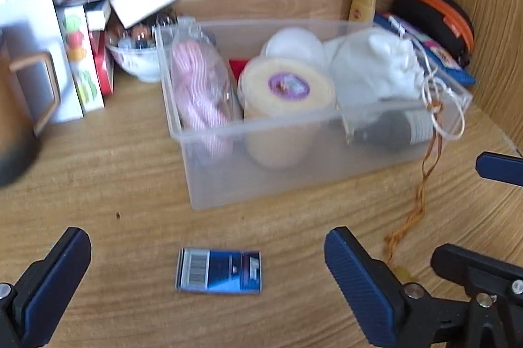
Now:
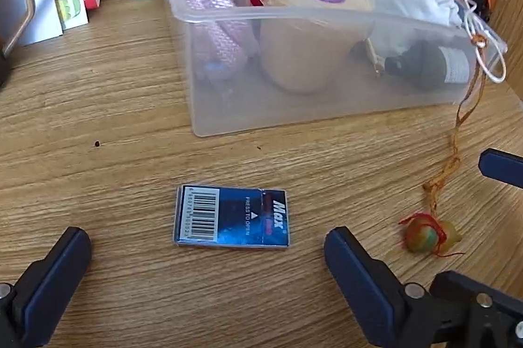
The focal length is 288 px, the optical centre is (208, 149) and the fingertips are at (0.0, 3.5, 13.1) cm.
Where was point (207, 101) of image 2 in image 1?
[201, 182]
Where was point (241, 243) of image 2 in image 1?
[225, 290]
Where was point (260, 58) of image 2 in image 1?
[244, 144]
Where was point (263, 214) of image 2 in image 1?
[242, 269]
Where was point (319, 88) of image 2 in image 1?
[295, 164]
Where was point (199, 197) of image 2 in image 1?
[194, 257]
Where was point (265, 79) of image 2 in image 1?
[250, 160]
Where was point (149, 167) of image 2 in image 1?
[158, 234]
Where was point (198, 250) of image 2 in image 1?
[194, 294]
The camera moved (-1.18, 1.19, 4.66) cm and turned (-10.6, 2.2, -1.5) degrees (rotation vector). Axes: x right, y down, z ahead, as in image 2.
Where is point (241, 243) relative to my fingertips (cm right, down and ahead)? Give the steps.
In image 1: (225, 290)
Lens distortion: noticeable, but triangulation still works here
With the camera's turn undone = (225, 290) rotated by (10.6, -2.2, 1.5) degrees = (210, 229)
Disparity in x = 210 - 241 = -31 px
Pixels from centre = 210 - 208 = 2 px
Depth = (focal length * move right - pixels from centre * move ahead) / disparity = (288 * (-1.18) - 2 * 4.66) / (-31) = (-339.84 - 9.32) / (-31) = -349.16 / (-31) = 11.3 cm
Right of the camera ~ 1.4 cm
Down from the camera ~ 3.9 cm
From the fingertips = (right, down, depth) - fingertips = (1.4, 3.9, 11.3) - (0.0, 3.5, 13.1) = (1.4, 0.4, -1.8) cm
Would the fingertips close on that exact spot? yes
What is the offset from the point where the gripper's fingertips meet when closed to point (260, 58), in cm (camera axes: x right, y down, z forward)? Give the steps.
In image 1: (244, 144)
Lens distortion: too large to triangulate
Estimated depth ~ 11.2 cm
Right of the camera ~ 2.1 cm
Down from the camera ~ -3.7 cm
From the fingertips = (right, down, depth) - fingertips = (2.1, -3.7, 11.2) - (0.0, 3.5, 13.1) = (2.1, -7.2, -1.9) cm
Would the fingertips close on that exact spot? no
